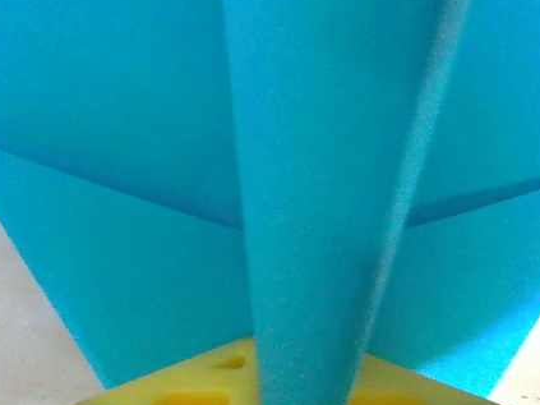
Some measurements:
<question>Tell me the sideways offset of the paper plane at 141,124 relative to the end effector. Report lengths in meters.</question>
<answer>Maybe 0.022 meters to the left.</answer>
